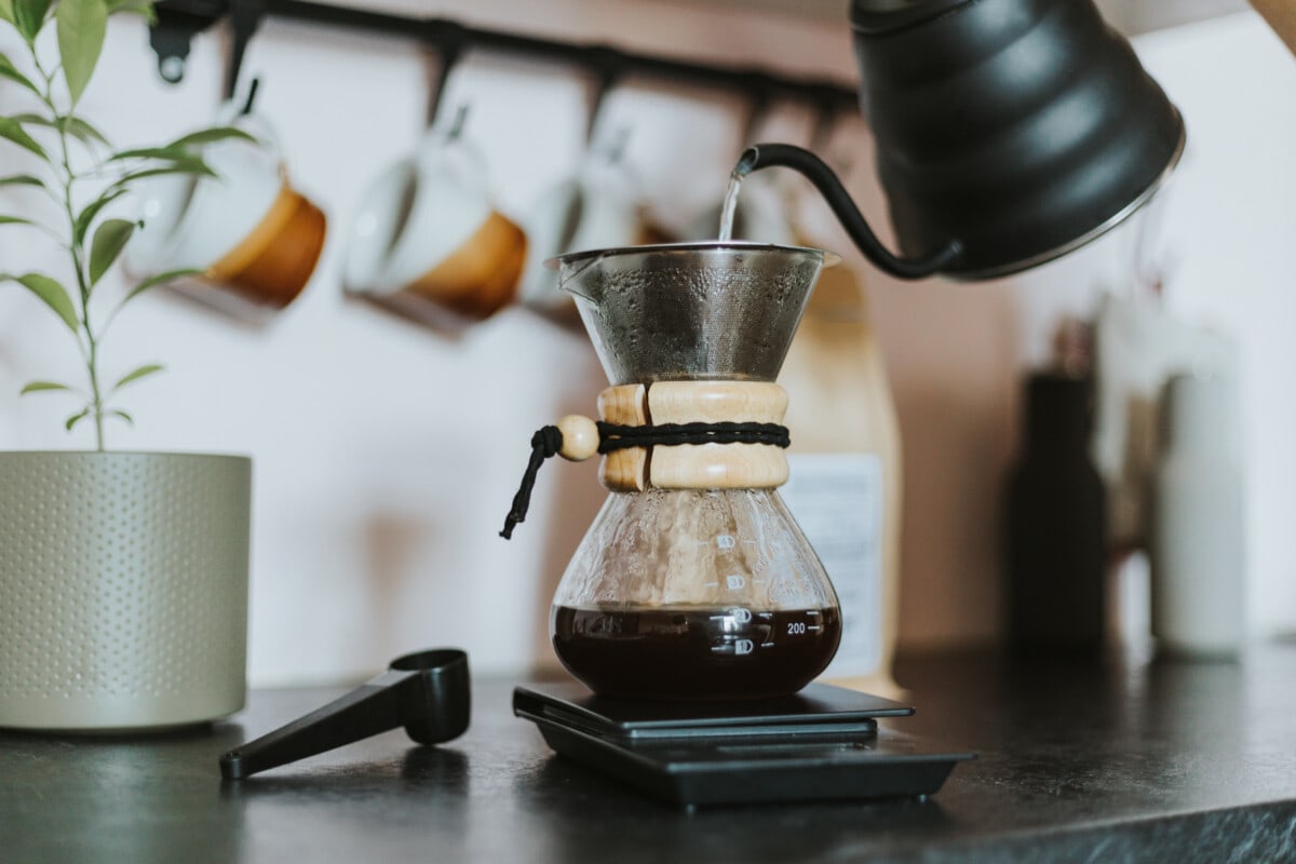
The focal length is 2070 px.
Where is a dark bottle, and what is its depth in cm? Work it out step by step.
Pixel: (1055, 526)
Edges: (1055, 656), (1057, 374)
Size in the image = √((1057 − 1055)² + (656 − 374)²) = 282 px
Real size ≈ 17.8 cm
Depth = focal length × real size ÷ size in the image = 2070 × 17.8 ÷ 282 = 130.7 cm
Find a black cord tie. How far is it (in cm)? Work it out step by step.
Pixel: (639, 437)
Edges: (523, 474), (786, 428)
Size in the image = √((786 − 523)² + (474 − 428)²) = 267 px
Real size ≈ 10.3 cm
Depth = focal length × real size ÷ size in the image = 2070 × 10.3 ÷ 267 = 79.9 cm
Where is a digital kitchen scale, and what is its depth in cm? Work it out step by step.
Pixel: (739, 745)
Edges: (513, 710), (972, 757)
Size in the image = √((972 − 513)² + (757 − 710)²) = 461 px
Real size ≈ 16.7 cm
Depth = focal length × real size ÷ size in the image = 2070 × 16.7 ÷ 461 = 75.0 cm
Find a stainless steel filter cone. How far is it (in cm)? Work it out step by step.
Pixel: (692, 309)
Edges: (581, 311), (809, 298)
Size in the image = √((809 − 581)² + (311 − 298)²) = 228 px
Real size ≈ 8.9 cm
Depth = focal length × real size ÷ size in the image = 2070 × 8.9 ÷ 228 = 80.8 cm
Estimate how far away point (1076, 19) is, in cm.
92.5
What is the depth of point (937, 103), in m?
0.935
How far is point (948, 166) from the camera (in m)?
0.944
